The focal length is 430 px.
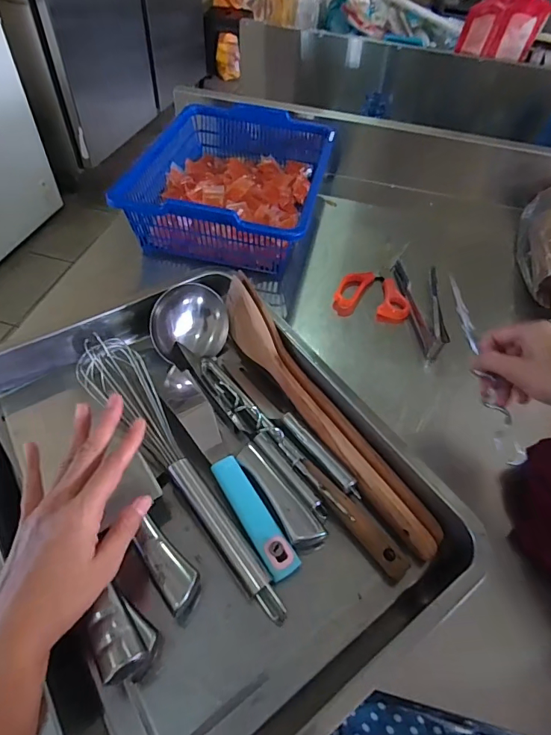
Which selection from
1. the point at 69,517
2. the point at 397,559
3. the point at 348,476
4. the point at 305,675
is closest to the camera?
the point at 69,517

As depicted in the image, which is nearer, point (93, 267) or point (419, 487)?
point (419, 487)

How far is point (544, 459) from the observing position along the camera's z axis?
42.3cm

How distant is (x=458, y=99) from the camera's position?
4.126 ft

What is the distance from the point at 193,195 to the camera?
2.110 feet

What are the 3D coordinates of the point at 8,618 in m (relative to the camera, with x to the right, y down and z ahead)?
(-0.168, 0.158, 0.272)

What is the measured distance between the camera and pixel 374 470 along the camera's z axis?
1.350ft

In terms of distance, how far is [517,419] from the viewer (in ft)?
1.547

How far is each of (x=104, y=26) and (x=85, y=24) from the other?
0.127 meters

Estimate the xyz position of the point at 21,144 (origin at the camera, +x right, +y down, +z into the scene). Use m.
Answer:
(-1.015, -0.890, 1.728)

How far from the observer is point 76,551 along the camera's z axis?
294 mm

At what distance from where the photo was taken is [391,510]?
1.303ft

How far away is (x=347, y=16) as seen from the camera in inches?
42.91

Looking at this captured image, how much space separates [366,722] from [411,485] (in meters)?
0.395

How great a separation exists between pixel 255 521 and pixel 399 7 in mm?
1230

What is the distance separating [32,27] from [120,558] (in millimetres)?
2079

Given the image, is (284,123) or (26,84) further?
(26,84)

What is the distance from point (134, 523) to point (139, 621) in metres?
0.076

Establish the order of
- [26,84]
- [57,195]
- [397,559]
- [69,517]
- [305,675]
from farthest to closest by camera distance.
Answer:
[57,195] → [26,84] → [397,559] → [305,675] → [69,517]

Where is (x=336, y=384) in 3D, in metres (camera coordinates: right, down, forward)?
(0.064, 0.018, 0.454)

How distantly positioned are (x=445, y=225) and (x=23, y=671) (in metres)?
0.816

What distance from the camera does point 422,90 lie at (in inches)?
51.93

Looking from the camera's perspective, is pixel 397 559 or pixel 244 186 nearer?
pixel 397 559
